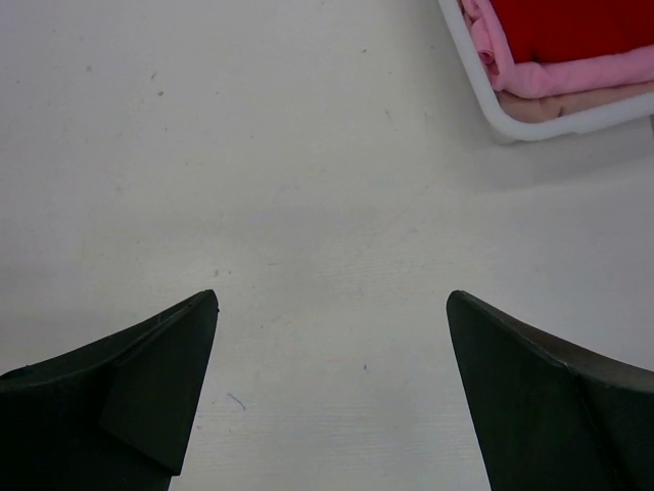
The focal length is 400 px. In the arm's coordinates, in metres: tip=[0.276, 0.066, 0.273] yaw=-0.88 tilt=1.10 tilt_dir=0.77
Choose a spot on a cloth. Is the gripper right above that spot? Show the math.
Cloth: at (548, 31)
Spot straight below the gripper: (371, 325)
Gap right in the picture: about 0.170 m
Gap up in the picture: about 0.263 m
Picture right, in the arm's axes = (cos(yaw), sin(yaw)) = (cos(-0.88), sin(-0.88)) = (0.637, -0.771)
Picture up, in the arm's axes = (-sin(yaw), cos(yaw)) = (0.771, 0.637)
Move = gap right * picture right + gap up * picture up = 0.170 * (0.637, -0.771) + 0.263 * (0.771, 0.637) = (0.311, 0.036) m
New position = tip + move = (0.276, 0.066) + (0.311, 0.036) = (0.587, 0.102) m
Distance to move = sqrt(0.311^2 + 0.036^2) = 0.313 m
Lined up (within 0.02 m)? 0.313 >= 0.02, so no
